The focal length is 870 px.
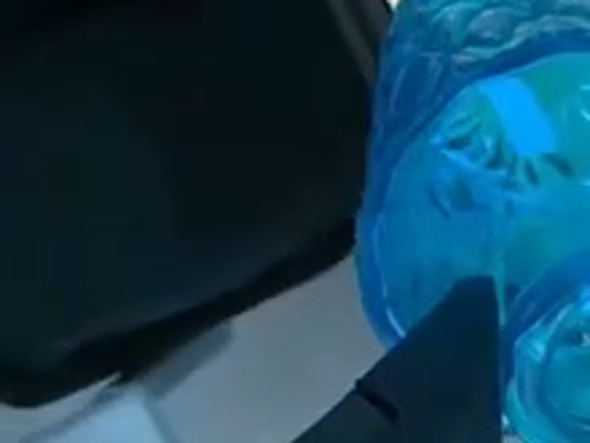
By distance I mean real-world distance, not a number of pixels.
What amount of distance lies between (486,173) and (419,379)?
39mm

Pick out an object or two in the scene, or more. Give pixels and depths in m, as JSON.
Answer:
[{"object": "teal blue vase", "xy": [580, 261], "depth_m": 0.097}]

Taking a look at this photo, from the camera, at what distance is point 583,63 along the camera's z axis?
0.10 m

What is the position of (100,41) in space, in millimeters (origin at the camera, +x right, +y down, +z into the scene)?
(-106, -103, 537)

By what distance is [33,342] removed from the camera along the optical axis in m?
0.58

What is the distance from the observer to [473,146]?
10.7 centimetres

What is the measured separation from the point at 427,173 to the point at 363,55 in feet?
0.73

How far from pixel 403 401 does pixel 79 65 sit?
1.622 ft

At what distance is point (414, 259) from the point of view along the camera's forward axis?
11.6 cm

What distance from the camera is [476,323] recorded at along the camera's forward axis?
0.09 m

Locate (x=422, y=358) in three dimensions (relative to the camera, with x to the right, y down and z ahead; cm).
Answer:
(1.2, 1.3, 8.1)

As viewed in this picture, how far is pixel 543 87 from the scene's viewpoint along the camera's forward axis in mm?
105

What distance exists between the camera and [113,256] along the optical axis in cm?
55.1

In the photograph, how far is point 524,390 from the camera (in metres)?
0.10
